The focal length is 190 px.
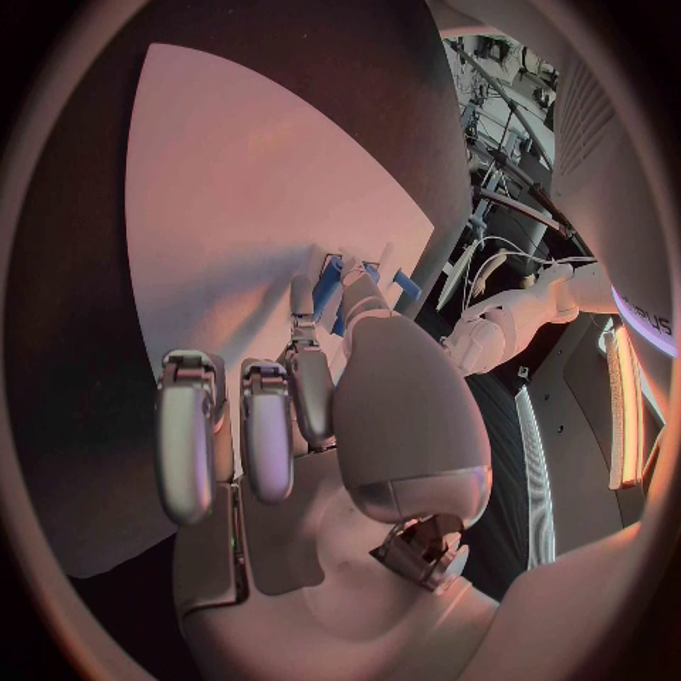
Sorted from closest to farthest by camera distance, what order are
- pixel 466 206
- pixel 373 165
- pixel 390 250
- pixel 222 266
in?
pixel 222 266 → pixel 373 165 → pixel 390 250 → pixel 466 206

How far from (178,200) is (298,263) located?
3.33 inches

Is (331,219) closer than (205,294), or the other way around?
(205,294)

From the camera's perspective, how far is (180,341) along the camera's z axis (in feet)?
0.304

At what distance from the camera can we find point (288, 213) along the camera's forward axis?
0.340 ft

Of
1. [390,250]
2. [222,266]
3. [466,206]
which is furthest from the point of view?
[466,206]

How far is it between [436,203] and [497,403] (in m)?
2.461

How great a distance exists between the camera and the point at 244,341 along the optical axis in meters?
0.134

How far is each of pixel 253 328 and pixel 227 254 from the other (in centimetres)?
5.3

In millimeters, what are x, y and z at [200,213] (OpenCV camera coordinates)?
(-62, -47, 69)

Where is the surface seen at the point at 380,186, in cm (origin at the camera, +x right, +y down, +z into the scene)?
(4.0, -10.8, 14.6)

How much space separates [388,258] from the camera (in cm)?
22.5

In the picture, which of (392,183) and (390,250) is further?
(390,250)

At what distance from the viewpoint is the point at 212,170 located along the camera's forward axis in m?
0.062

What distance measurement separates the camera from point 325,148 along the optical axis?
0.093m

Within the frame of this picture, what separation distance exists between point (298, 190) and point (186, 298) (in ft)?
0.262

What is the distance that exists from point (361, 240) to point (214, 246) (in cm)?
12.7

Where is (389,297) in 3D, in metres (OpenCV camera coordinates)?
(0.087, -0.056, 0.300)

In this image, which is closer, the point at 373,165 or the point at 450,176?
the point at 373,165

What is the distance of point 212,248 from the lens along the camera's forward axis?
0.082m

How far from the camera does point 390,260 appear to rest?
233 mm

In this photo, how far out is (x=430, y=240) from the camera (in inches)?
13.13

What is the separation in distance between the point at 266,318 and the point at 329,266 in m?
0.058
